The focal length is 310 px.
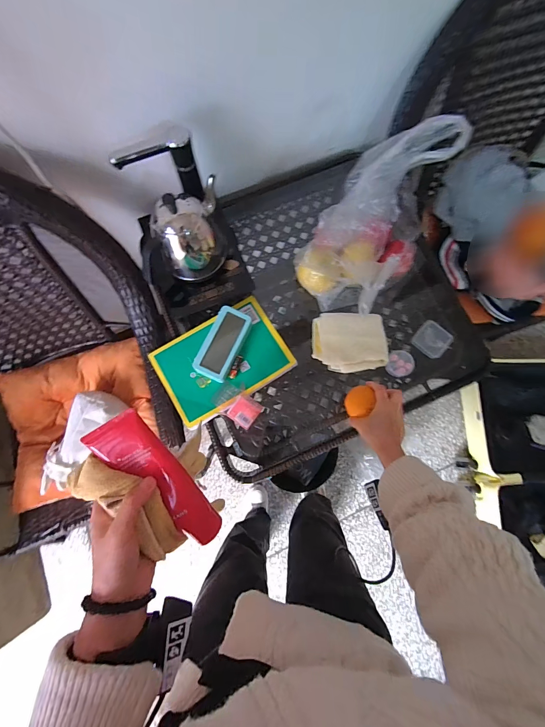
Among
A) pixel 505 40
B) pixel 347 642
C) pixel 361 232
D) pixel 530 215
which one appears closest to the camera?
pixel 347 642

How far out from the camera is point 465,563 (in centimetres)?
31.0

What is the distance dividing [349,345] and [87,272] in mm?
810

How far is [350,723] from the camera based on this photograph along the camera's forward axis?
0.685 ft

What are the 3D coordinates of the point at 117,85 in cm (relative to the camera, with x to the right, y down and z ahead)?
(-30.6, -54.9, 61.4)

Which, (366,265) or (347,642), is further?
(366,265)

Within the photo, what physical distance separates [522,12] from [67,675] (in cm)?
120.0

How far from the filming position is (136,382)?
84.5 cm

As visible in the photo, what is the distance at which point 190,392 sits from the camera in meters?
0.65

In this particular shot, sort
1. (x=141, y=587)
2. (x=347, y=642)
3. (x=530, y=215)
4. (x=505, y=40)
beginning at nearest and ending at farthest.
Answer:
(x=141, y=587) → (x=347, y=642) → (x=505, y=40) → (x=530, y=215)

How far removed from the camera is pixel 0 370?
2.761 ft

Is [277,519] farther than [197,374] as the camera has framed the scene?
Yes

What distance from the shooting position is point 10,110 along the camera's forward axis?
20.46 inches

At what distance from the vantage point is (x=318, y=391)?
0.68 metres

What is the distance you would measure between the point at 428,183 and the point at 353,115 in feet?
1.19

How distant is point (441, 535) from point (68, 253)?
3.443ft

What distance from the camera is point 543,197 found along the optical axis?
81.2cm

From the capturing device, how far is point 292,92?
689 millimetres

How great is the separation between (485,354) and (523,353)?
91.5cm

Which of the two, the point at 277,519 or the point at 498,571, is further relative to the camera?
the point at 277,519

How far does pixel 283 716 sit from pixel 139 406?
0.76 metres

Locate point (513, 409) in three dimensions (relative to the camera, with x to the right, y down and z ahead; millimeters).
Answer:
(1010, 192, 1300)

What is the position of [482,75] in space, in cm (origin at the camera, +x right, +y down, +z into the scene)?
(46.7, -63.8, 69.0)
